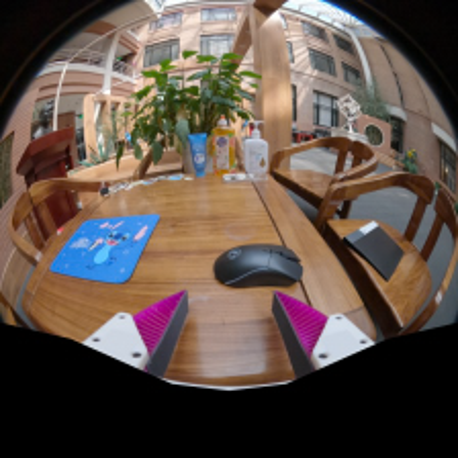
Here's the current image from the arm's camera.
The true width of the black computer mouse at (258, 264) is 2.2 inches.
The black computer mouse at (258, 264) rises 1.4 inches from the table.
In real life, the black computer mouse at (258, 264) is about 4.6 inches long.
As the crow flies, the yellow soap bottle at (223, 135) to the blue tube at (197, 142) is 3.8 inches.
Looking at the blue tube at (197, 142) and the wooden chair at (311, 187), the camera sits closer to the blue tube.
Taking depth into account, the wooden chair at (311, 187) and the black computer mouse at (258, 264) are 36.9 inches apart.
